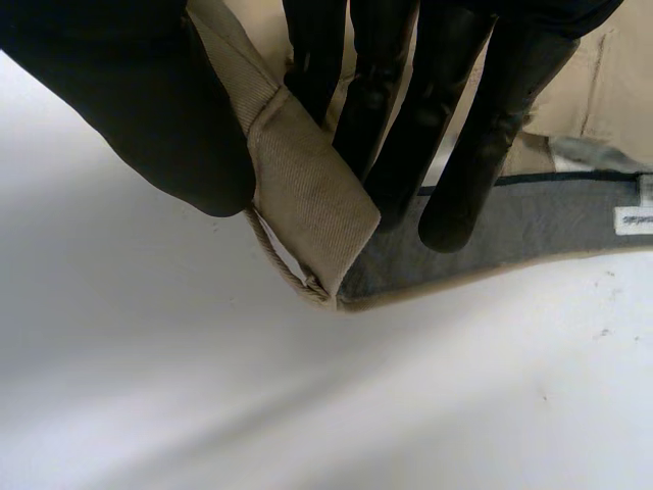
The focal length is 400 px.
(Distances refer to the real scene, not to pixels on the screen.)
How far do you reckon the spot at <329, 375> is from the spot at <522, 301>?
roughly 4.3 inches
What's the straight distance from the spot at <339, 384> over to the spot at <375, 474>?
roughly 2.0 inches
So how far away from us is the spot at <375, 474> in this picture?
roughly 8.0 inches
Is the spot at <329, 375> nearer than 5.2 inches to the camera or not?
no
Distance between the spot at <589, 145> and the spot at <537, 134> please
roughly 1.3 inches
Please report the distance between the lens and the spot at <339, 384>.
roughly 7.8 inches
